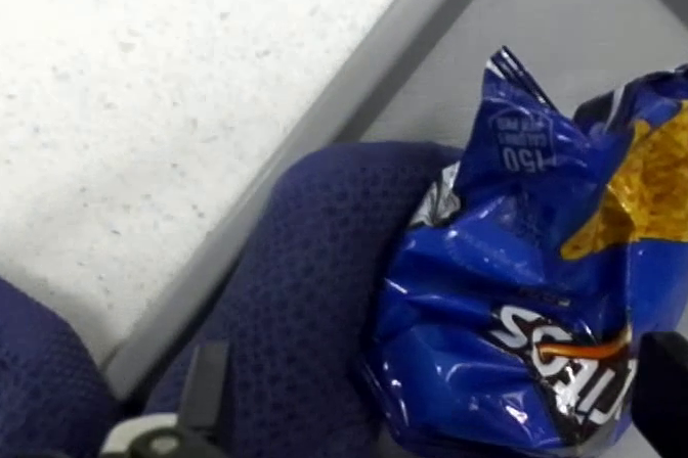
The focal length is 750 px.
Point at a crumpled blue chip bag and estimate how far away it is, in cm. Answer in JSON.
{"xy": [533, 281], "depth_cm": 20.2}
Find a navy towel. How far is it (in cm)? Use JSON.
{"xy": [298, 302], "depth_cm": 20.6}
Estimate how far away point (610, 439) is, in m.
0.225
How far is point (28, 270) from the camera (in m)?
0.255
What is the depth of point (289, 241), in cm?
21.0
